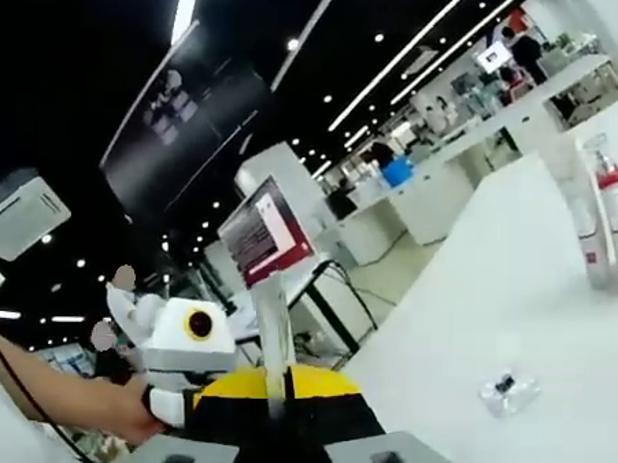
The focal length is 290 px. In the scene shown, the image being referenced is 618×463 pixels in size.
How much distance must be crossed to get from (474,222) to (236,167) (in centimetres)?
483.9

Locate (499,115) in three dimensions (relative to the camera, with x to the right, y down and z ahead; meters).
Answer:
(2.146, -1.285, 2.531)

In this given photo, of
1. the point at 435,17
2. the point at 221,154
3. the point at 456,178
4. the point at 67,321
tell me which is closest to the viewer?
the point at 221,154

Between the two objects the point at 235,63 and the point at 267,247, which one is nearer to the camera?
the point at 235,63

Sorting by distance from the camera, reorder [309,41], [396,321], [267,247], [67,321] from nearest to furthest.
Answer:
[396,321], [267,247], [309,41], [67,321]

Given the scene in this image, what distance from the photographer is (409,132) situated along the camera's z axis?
16.911 feet

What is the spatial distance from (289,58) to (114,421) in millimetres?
3577

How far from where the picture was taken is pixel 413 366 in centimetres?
39.8

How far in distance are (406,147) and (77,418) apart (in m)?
5.772

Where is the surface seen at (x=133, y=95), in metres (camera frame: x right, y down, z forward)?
(-1.567, -1.278, 2.088)

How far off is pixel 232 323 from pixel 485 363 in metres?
0.583

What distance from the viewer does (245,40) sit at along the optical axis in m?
2.375

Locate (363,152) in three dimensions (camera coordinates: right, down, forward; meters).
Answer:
(1.020, -1.443, 5.139)

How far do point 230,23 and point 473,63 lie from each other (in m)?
4.674

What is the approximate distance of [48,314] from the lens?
3886 millimetres

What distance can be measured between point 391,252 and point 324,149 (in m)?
2.475

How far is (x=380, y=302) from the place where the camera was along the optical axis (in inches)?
105.45

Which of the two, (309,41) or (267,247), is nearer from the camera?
(267,247)

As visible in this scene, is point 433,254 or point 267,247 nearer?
point 267,247

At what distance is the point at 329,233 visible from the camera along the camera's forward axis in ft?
14.938

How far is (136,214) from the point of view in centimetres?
80.6

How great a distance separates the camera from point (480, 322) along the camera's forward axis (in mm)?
375

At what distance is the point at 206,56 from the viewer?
589mm
